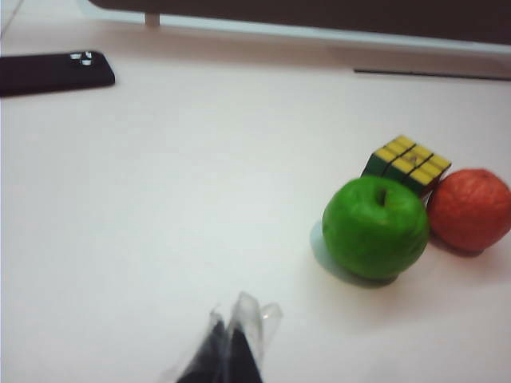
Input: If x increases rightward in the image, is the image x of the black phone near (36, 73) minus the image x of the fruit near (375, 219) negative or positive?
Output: Negative
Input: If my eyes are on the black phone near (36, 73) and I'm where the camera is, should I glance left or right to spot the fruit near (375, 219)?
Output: Right
